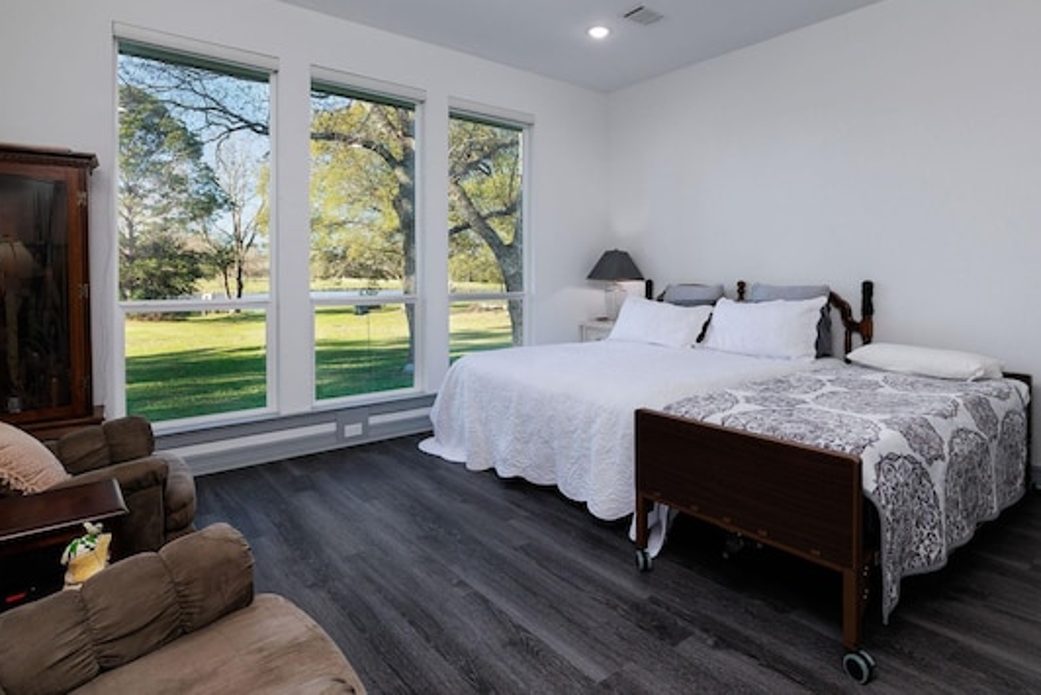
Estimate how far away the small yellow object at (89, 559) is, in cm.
148.6
